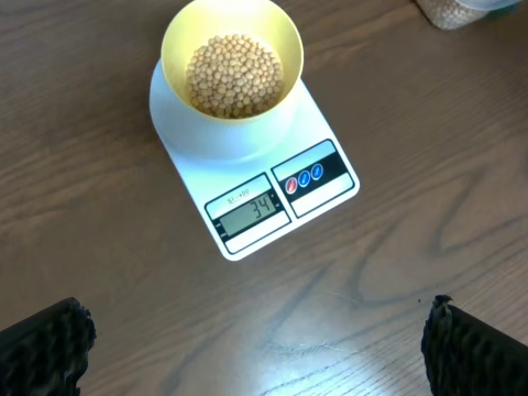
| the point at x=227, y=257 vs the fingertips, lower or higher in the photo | higher |
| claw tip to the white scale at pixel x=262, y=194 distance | 252 mm |
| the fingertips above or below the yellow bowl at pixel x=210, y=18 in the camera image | below |
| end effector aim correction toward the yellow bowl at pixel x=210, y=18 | 46 mm left / 77 mm up |
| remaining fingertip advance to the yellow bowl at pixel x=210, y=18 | 291 mm |
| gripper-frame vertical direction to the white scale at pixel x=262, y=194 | down |
